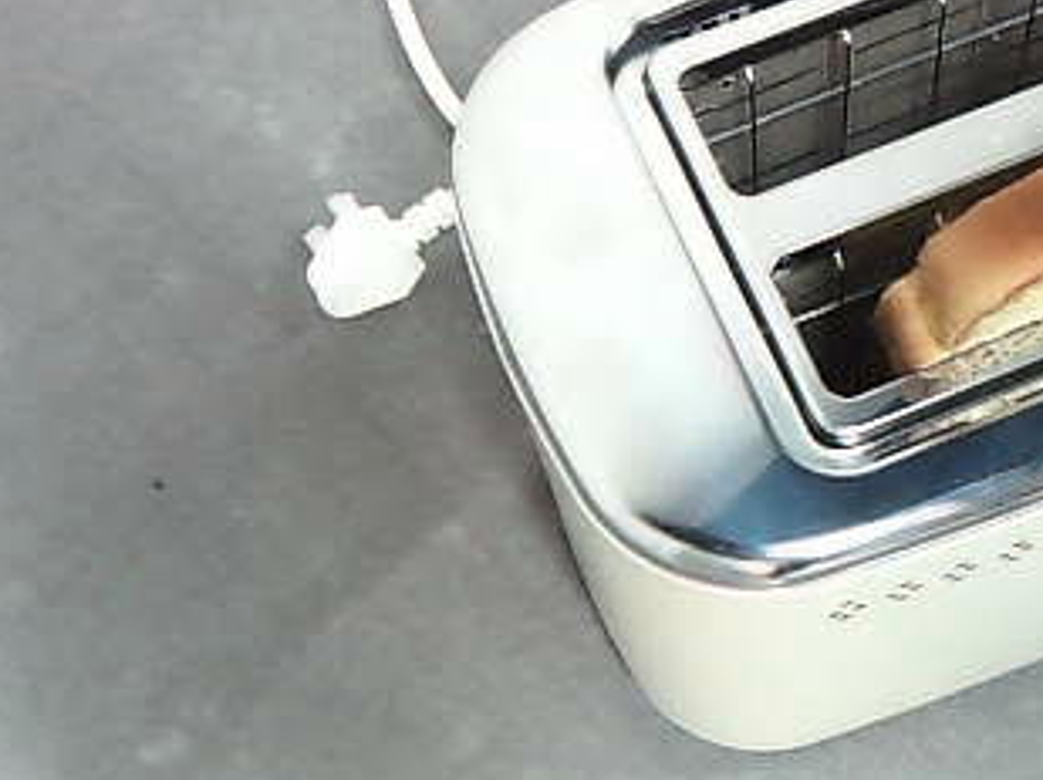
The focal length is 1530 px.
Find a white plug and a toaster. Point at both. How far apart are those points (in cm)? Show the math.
White plug: at (366, 251), depth ≈ 52.2 cm
Toaster: at (825, 538), depth ≈ 30.5 cm
Difference across the image ≈ 17.4 cm
Depth difference = 52.2 - 30.5 = 21.7 cm
Total distance = √(difference across the image² + depth difference²) = √(17.4² + 21.7²) = 27.8 cm
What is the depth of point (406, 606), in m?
0.500
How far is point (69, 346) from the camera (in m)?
0.537
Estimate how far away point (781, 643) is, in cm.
35.0
